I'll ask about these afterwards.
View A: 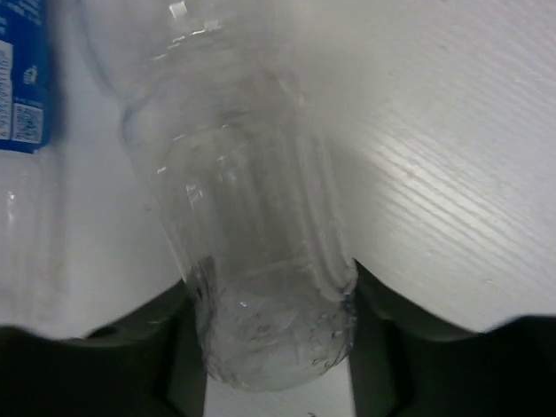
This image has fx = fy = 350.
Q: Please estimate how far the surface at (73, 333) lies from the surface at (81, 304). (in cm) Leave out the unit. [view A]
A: 1.7
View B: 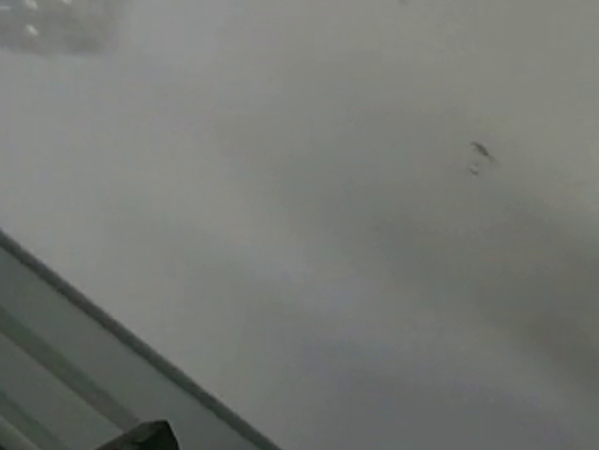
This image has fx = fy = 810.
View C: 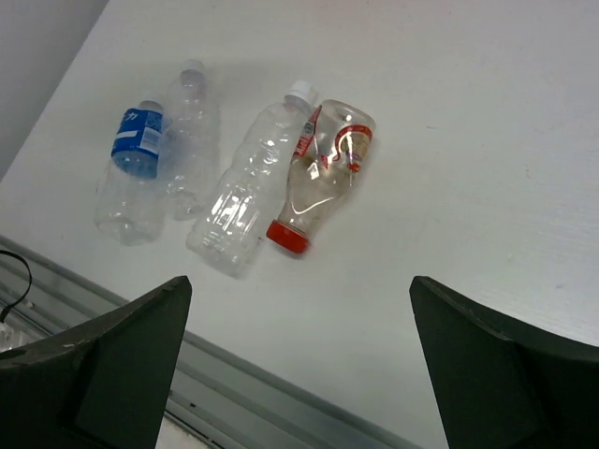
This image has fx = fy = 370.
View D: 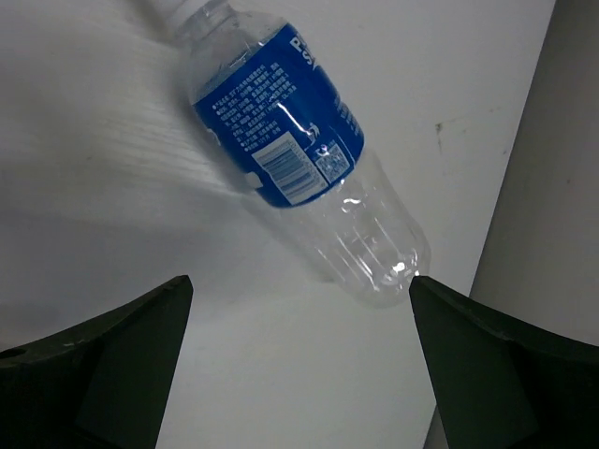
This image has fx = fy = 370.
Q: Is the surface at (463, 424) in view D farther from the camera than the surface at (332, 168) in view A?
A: Nope.
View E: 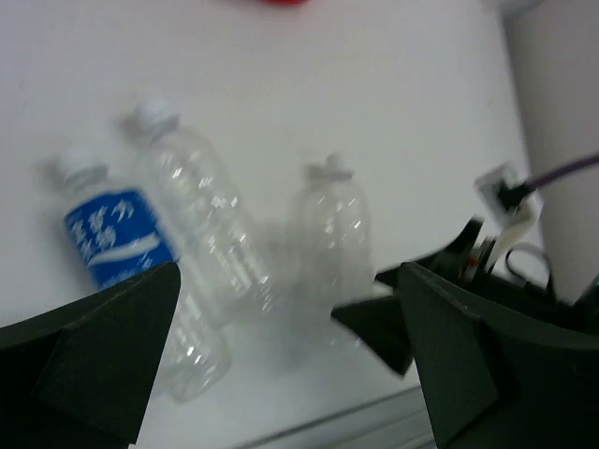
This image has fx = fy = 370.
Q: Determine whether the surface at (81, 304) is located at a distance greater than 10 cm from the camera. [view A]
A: Yep.
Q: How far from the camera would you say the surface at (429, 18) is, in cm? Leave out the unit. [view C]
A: 40.8
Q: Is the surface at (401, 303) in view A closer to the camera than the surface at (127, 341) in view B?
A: Yep.
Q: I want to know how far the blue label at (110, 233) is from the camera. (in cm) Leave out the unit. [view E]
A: 25.7
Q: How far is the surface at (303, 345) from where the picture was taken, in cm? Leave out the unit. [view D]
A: 27.6
